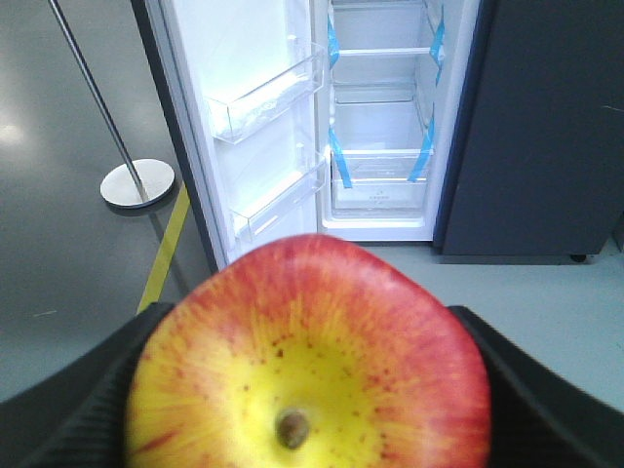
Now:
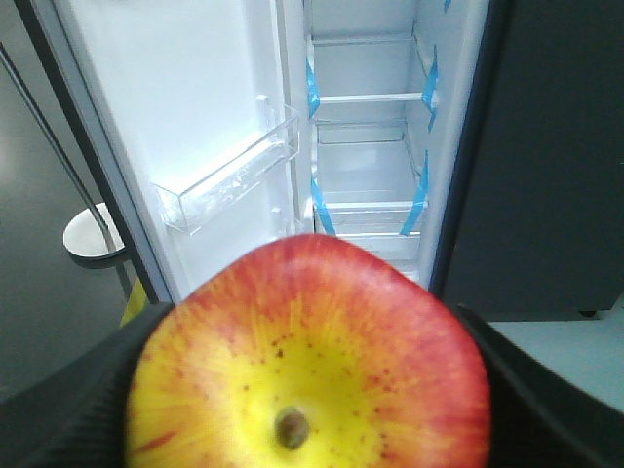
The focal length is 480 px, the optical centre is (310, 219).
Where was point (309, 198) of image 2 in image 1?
[327, 145]
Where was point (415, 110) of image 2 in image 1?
[424, 71]
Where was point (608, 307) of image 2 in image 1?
[597, 251]
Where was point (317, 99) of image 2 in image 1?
[336, 53]
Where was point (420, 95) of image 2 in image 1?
[429, 49]
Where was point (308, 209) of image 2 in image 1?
[326, 154]
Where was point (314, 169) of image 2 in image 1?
[332, 121]
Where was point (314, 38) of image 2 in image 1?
[334, 3]
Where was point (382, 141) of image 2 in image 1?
[394, 102]
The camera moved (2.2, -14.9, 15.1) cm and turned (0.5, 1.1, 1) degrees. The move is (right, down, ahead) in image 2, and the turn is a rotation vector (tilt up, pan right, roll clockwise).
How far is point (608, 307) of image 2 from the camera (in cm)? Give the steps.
Match in image 1: (597, 251)
Lens distortion: small
With the camera's turn undone = (597, 251) rotated by (-0.5, -1.1, -1) degrees = (585, 250)
Shift in y = 250 - 307 = -57 px
Pixels from centre = 250 - 219 = 31 px
Depth = (focal length * move down - pixels from centre * move ahead) / shift = (480 * (-14.9) - 31 * 15.1) / (-57) = (-7152 - 468.1) / (-57) = -7620.1 / (-57) = 133.7 cm
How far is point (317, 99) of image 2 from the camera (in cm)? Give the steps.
Match in image 1: (336, 53)
Lens distortion: small
With the camera's turn undone = (336, 53) rotated by (-0.5, -1.1, -1) degrees = (324, 57)
Shift in y = 57 - 99 = -42 px
Pixels from centre = 57 - 219 = -162 px
Depth = (focal length * move down - pixels from centre * move ahead) / shift = (480 * (-14.9) - (-162) * 15.1) / (-42) = (-7152 - (-2446.2)) / (-42) = -4705.8 / (-42) = 112.0 cm
